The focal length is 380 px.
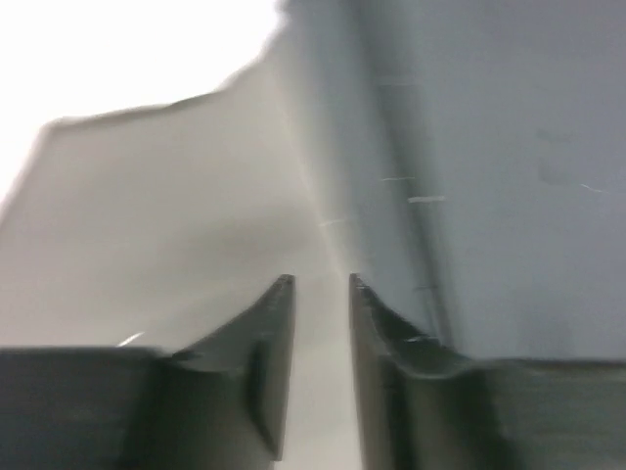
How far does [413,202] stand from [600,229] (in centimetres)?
10.2

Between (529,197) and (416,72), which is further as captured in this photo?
(529,197)

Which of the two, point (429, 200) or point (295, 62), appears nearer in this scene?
point (295, 62)

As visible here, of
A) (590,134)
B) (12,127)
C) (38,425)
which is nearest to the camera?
(38,425)

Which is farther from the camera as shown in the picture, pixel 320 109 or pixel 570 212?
pixel 570 212

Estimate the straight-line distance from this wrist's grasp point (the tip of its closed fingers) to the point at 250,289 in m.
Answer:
0.05

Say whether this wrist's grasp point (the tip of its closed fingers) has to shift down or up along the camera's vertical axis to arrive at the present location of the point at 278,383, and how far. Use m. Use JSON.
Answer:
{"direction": "down", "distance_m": 0.019}

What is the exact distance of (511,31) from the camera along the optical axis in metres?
0.16

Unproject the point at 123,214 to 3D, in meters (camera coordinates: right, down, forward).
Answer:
(-0.087, -0.009, 0.171)

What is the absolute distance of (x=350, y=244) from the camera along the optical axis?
0.19m

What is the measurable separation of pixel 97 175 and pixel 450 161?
0.16 m

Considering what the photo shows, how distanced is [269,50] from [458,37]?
0.267 ft

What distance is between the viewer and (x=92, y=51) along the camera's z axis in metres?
0.15

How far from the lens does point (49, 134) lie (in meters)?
0.16

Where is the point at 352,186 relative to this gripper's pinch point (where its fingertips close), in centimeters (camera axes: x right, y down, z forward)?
(1.5, -4.2, 2.9)

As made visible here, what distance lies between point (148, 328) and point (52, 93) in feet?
0.37

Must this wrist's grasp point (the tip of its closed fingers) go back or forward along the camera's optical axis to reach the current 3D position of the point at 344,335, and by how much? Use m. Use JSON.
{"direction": "forward", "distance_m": 0.051}

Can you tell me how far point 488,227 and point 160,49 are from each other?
0.554ft

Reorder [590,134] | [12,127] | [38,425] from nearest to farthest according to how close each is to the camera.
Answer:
[38,425] → [12,127] → [590,134]

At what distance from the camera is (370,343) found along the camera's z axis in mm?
84

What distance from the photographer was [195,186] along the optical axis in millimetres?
170

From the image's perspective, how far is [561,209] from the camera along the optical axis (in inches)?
7.51

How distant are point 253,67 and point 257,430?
139 mm

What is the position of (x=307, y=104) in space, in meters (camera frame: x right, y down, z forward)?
(-0.005, -0.057, 0.166)

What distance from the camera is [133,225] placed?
173 mm

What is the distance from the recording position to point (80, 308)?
181 mm

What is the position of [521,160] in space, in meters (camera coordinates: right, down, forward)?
(0.098, -0.036, 0.182)
